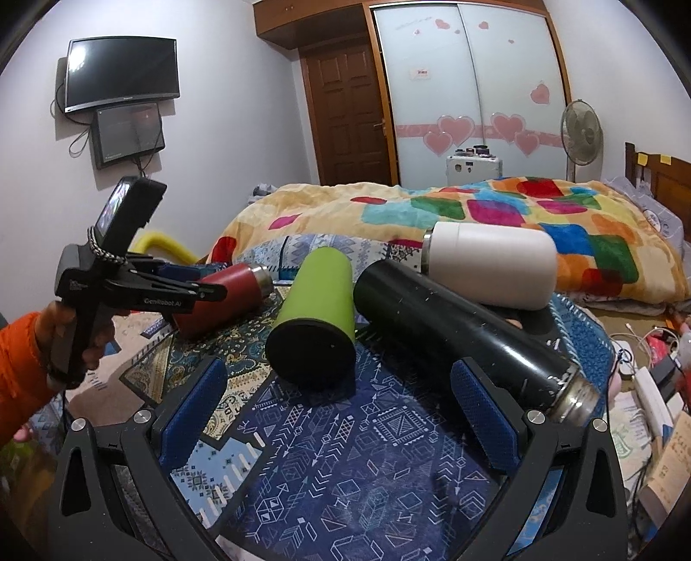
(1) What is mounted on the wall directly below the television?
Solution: A smaller dark, boxy panel with cables hanging from it is mounted below the television.
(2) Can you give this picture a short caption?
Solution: Gripper jaws face a group of colourful containers lying on patterned fabric in a lived-in bedroom.
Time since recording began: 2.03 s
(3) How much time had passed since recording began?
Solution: 2.03 s had passed since recording began.
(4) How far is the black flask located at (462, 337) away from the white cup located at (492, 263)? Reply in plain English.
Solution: Going straight from the black flask located at (462, 337) to the white cup located at (492, 263) covers 10.9 cm.
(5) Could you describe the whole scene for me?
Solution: This is a bedroom seen from a low angle, with several cylindrical containers lying on patterned fabric in front of a bed with a bright patchwork-style cover. A hand in an orange sleeve holds a black gripper-like device on the left, and two dark jaws with blue pads reach in from the bottom. Behind the bed are a wooden door, a wardrobe decorated with hearts, and a fan.
